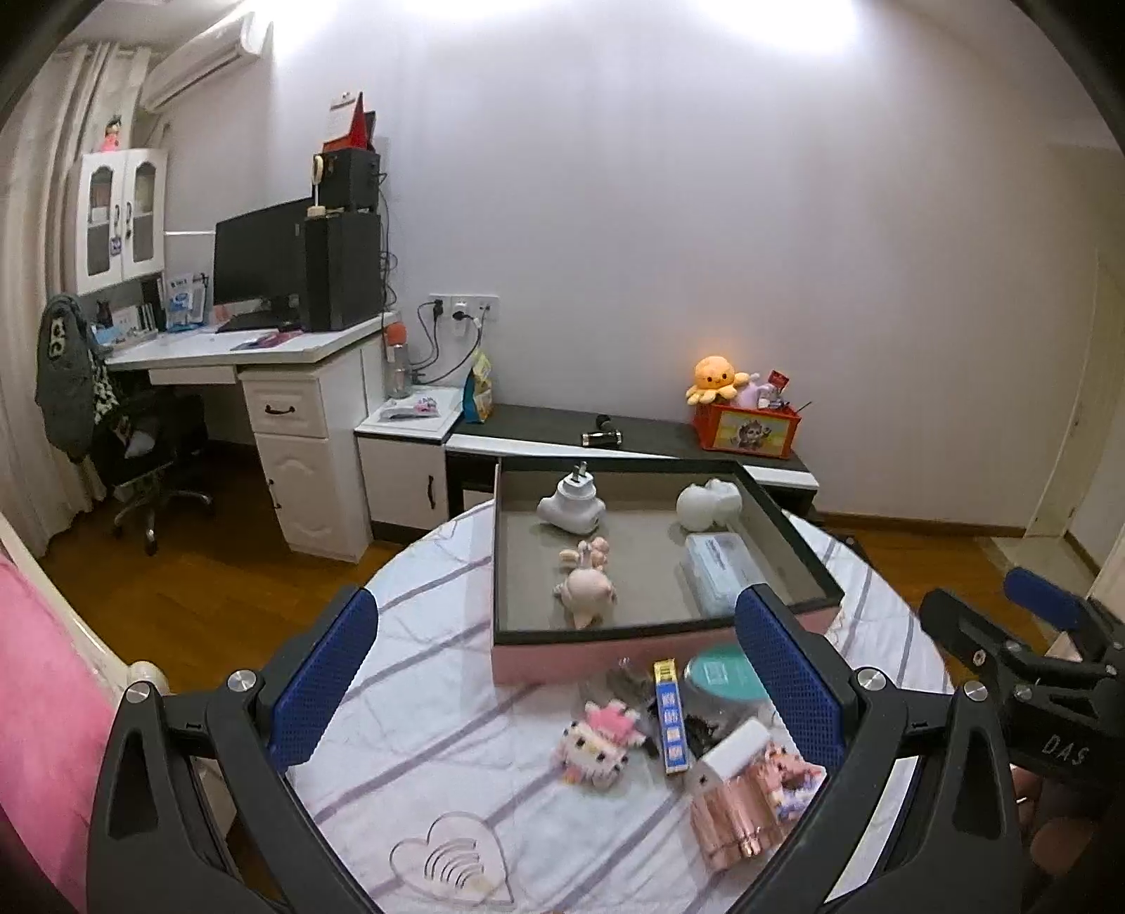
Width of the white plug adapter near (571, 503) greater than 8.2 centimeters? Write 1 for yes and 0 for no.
0

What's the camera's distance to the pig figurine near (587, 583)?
Its depth is about 32.1 centimeters.

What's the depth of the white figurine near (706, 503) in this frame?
Approximately 42.5 centimeters.

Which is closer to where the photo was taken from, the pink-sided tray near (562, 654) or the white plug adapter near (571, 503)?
I'd say the pink-sided tray.

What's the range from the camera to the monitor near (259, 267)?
I'd estimate 121.9 centimeters.

